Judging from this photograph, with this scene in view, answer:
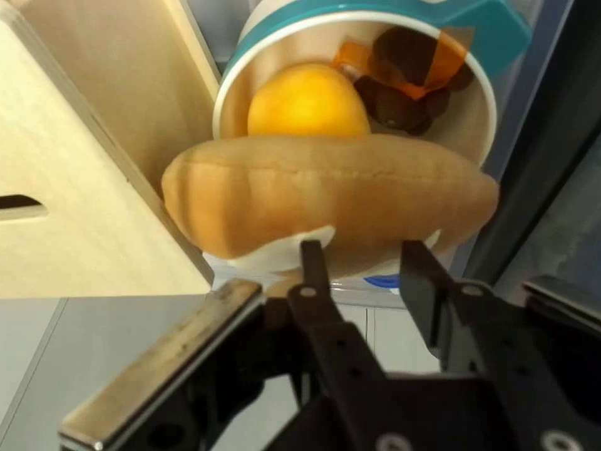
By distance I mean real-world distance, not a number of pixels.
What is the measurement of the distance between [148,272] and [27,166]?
0.075 meters

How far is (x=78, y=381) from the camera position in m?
1.172

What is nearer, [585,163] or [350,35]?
[350,35]

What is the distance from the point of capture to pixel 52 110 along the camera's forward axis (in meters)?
0.145

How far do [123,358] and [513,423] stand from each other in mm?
1255

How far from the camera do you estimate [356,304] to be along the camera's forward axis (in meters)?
0.453

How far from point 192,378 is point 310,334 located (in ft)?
0.086

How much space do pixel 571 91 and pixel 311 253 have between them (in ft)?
0.783

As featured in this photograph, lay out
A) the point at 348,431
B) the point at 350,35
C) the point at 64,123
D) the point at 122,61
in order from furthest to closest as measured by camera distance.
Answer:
1. the point at 350,35
2. the point at 122,61
3. the point at 64,123
4. the point at 348,431

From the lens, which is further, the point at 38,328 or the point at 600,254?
the point at 38,328

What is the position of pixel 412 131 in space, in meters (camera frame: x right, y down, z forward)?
(0.059, -0.050, 0.243)

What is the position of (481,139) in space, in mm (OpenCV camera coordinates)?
(80, -38, 208)

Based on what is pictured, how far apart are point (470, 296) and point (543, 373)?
0.038 meters

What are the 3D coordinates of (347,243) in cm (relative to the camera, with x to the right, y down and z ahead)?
(1.8, 0.7, 17.5)

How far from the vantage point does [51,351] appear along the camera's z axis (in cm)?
123.9

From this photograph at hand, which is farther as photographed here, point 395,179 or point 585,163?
point 585,163

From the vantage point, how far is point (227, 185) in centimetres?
16.8

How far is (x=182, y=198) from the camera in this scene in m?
0.177

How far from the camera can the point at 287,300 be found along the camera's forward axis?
131mm

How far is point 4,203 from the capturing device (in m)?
0.203

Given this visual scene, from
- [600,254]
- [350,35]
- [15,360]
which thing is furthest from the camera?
[15,360]

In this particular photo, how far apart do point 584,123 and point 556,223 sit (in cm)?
8.4

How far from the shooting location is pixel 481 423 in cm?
8.5
